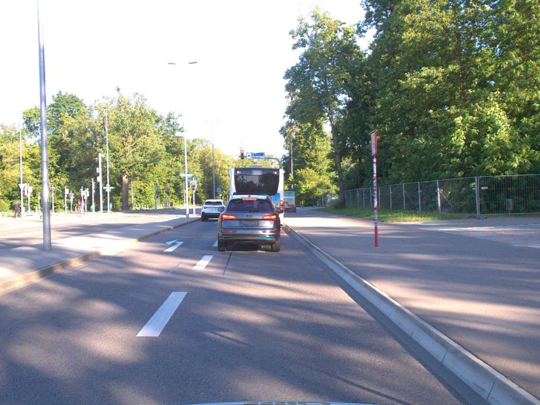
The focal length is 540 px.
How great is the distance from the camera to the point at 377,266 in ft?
36.5

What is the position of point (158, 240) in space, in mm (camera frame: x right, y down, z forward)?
(-4178, 1361, 20292)

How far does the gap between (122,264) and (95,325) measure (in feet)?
21.4

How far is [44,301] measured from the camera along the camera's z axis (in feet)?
26.6

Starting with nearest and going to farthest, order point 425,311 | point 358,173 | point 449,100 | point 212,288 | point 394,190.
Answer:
1. point 425,311
2. point 212,288
3. point 449,100
4. point 394,190
5. point 358,173

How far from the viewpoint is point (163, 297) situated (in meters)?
8.54

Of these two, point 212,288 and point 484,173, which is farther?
point 484,173

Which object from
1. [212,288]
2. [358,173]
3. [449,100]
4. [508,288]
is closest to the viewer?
[508,288]

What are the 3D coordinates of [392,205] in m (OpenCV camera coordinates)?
(9.07, 0.18, 40.75)

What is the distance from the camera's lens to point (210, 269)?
12.1 metres

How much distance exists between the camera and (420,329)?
20.5 feet

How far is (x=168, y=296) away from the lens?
874cm

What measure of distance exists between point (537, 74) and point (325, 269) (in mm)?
22621

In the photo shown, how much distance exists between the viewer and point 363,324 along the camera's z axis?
6961 mm

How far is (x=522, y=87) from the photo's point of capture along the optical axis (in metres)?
31.6

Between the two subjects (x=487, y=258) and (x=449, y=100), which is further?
(x=449, y=100)

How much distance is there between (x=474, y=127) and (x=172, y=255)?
76.0 ft

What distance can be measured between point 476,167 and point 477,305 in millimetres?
23534

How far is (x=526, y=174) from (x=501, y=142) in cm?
196

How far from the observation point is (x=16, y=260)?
12338mm

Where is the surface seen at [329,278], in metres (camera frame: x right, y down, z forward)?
(1.19, 1.44, 10.88)

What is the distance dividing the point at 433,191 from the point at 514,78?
26.9ft
